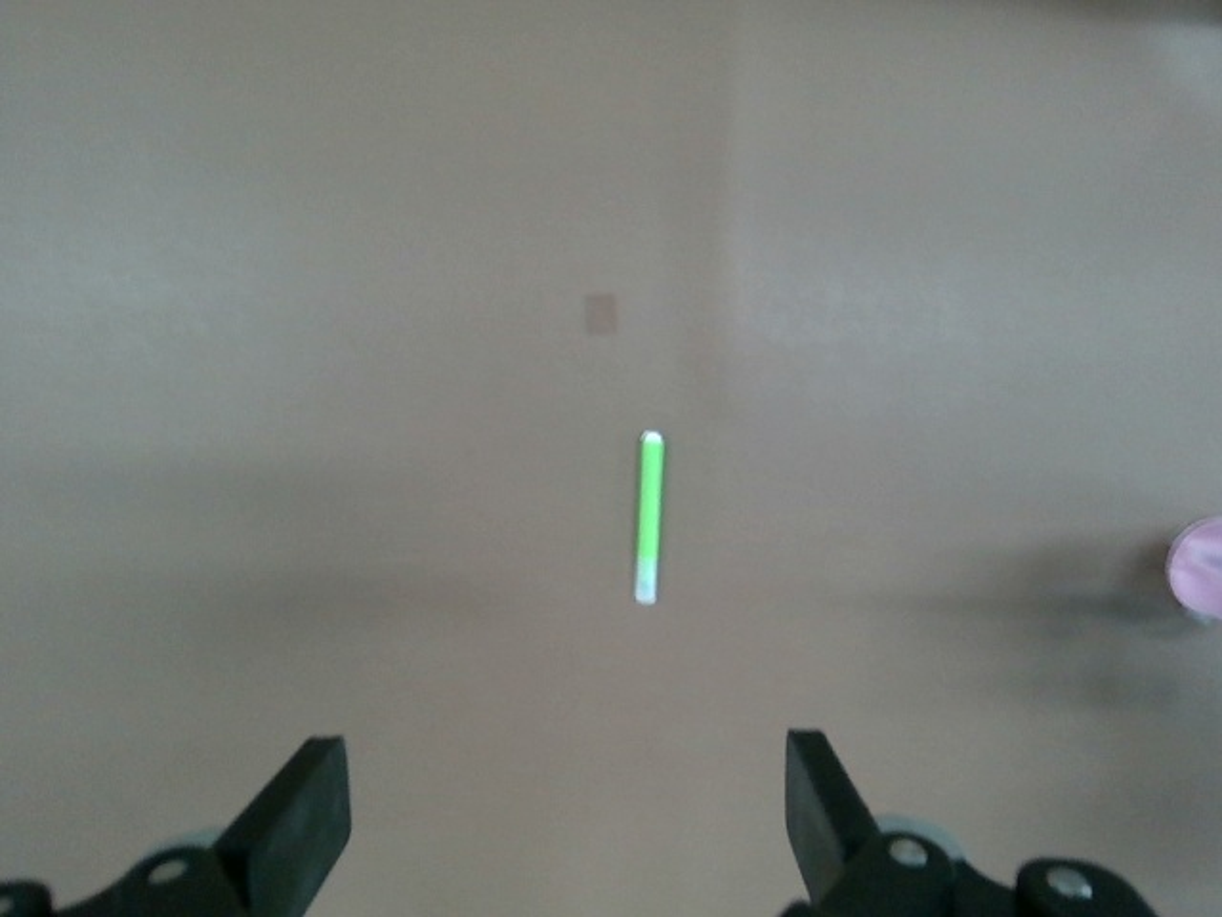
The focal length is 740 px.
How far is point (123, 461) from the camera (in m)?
0.554
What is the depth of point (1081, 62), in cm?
55.8
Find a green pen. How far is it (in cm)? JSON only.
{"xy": [652, 440], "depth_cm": 56.9}
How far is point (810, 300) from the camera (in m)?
0.569
